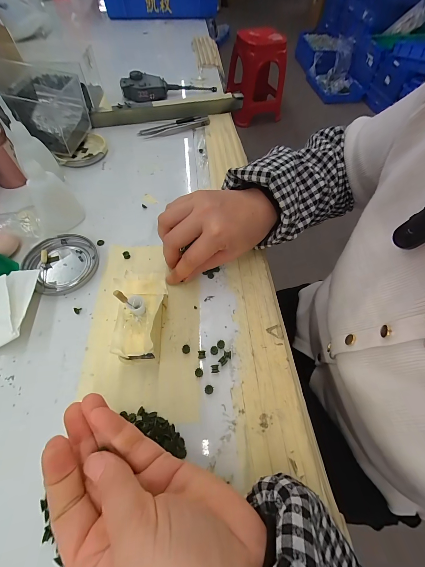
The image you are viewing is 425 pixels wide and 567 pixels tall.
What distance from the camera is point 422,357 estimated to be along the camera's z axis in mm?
176

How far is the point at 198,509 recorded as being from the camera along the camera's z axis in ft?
0.393

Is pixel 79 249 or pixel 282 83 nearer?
pixel 79 249

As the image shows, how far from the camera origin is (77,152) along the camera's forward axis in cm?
38.4

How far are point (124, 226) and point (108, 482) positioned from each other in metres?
0.265

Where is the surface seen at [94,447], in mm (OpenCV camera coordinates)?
(-76, 105, 154)

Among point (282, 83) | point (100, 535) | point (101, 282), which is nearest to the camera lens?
point (100, 535)

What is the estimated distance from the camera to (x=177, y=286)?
0.878ft

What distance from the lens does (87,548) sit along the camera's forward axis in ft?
0.399

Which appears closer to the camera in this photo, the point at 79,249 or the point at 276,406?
the point at 276,406

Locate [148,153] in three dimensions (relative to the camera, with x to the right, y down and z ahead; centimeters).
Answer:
(-10.6, -21.2, 39.4)

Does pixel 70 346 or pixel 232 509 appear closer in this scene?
pixel 232 509

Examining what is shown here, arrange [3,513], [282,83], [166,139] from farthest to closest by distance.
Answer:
[282,83] → [166,139] → [3,513]

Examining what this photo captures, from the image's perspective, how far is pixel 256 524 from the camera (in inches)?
4.89

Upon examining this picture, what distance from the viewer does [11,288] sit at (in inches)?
9.41

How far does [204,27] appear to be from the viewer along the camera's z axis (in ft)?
2.596

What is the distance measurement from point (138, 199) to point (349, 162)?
11.15 inches

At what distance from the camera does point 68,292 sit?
0.857 feet

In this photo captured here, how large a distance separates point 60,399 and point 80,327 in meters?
0.065

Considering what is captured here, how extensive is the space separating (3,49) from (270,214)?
2.024ft

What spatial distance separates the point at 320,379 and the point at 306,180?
0.835ft

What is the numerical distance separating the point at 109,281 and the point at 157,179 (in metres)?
0.185

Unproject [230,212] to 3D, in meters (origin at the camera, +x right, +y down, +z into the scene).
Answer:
(0.017, -0.067, 0.227)
